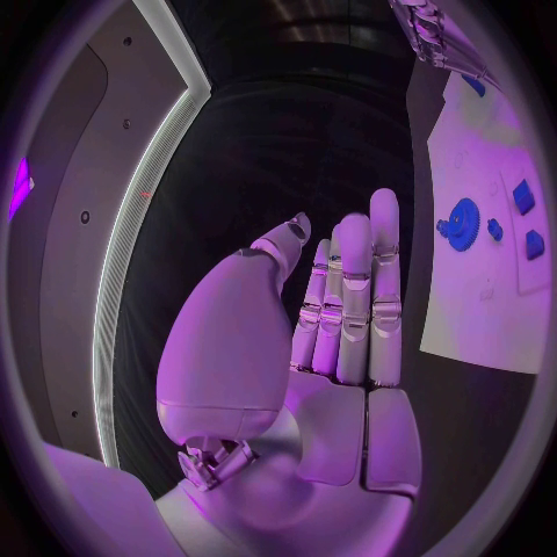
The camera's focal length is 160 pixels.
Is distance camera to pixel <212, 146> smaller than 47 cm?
No
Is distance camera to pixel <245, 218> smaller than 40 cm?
No
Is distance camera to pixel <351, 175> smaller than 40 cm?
No
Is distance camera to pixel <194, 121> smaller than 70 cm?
No
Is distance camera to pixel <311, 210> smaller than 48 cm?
No
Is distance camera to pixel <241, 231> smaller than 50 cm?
No
